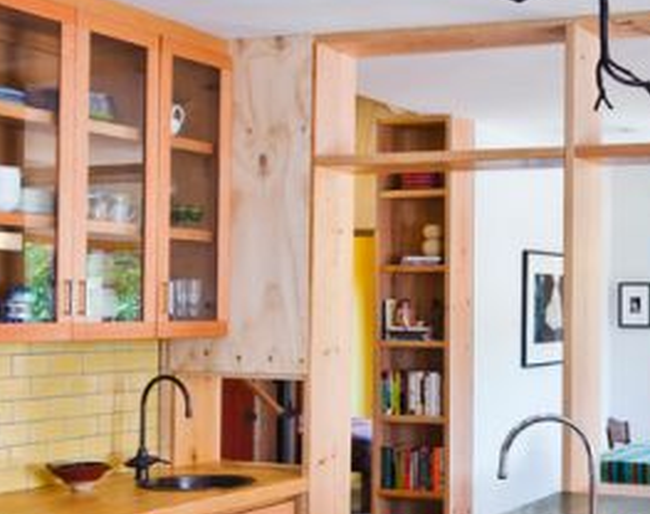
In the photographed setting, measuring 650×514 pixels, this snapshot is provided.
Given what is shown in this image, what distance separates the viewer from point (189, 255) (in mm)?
4749

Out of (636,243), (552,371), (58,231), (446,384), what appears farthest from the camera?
(636,243)

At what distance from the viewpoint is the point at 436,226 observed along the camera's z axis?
692 centimetres

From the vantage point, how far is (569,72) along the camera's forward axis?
433 centimetres

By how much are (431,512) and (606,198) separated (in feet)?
12.2

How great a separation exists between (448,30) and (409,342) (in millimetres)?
2538

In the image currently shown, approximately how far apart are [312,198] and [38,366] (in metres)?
1.10

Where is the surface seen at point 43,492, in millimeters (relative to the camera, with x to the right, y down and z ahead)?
(-894, 755, 4329)

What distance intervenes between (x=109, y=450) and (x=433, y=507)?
98.9 inches

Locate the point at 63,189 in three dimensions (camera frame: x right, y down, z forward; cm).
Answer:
(-78, -20, 416)

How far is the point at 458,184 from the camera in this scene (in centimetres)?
682

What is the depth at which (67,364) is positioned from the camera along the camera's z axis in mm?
4660

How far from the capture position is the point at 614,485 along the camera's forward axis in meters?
4.85

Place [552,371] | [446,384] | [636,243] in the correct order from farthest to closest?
[636,243] > [552,371] > [446,384]

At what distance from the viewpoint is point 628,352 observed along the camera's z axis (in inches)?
394

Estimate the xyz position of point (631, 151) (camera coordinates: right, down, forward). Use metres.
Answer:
(0.97, -0.34, 4.19)

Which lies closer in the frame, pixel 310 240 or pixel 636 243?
pixel 310 240

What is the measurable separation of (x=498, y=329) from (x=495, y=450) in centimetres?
67

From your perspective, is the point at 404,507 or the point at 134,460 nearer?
the point at 134,460

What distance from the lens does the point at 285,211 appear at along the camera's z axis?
4.84m

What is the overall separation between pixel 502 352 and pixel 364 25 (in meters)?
3.11

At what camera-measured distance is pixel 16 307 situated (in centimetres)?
402
